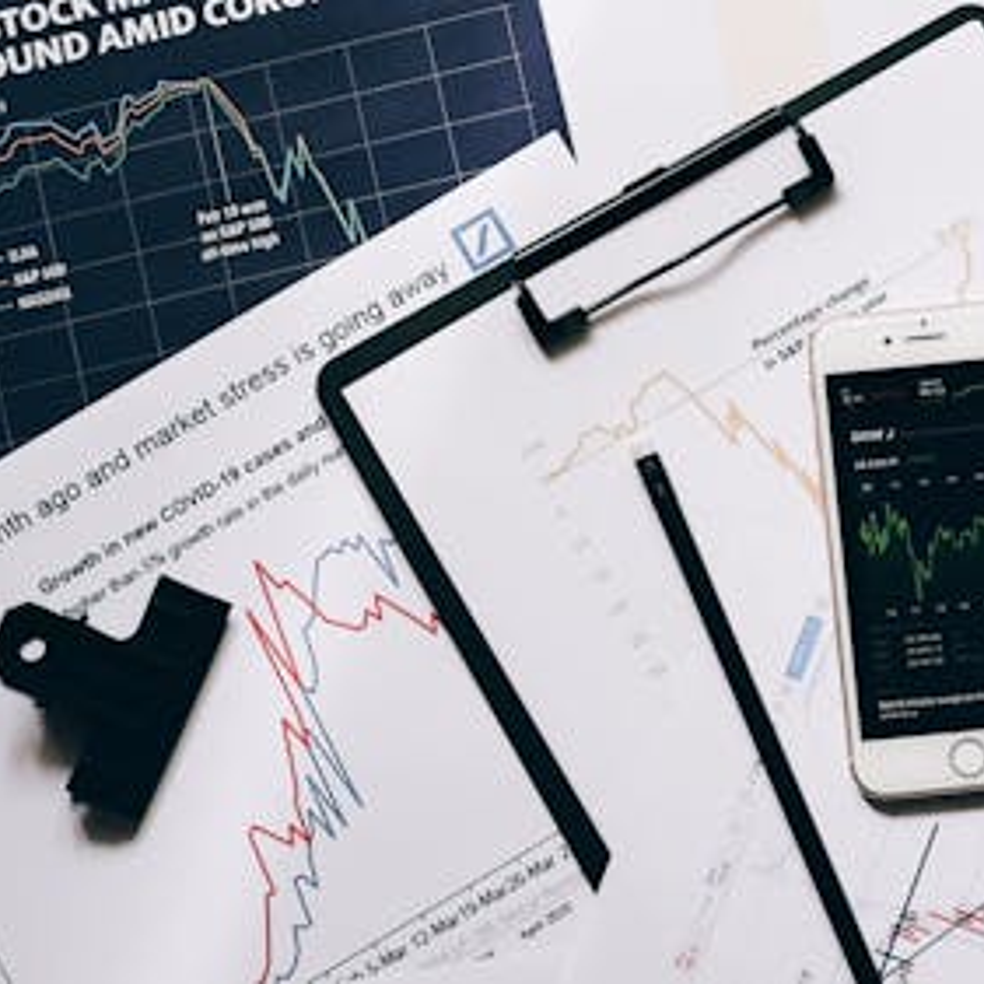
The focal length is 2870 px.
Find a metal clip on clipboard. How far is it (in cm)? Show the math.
Pixel: (649, 201)
Opposite edges: (516, 306), (814, 138)
Apparent size = sqrt((814 - 516)^2 + (306 - 138)^2) = 342 px
Real size: about 9.7 cm
Depth = focal length * real size / apparent size = 2870 * 9.7 / 342 = 81.4 cm
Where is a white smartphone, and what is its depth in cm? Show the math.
Pixel: (947, 551)
Opposite edges: (922, 313), (971, 789)
Apparent size = sqrt((971 - 922)^2 + (789 - 313)^2) = 479 px
Real size: about 13.3 cm
Depth = focal length * real size / apparent size = 2870 * 13.3 / 479 = 79.7 cm
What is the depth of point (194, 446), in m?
0.82
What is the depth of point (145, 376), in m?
0.83
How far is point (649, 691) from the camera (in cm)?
80.2
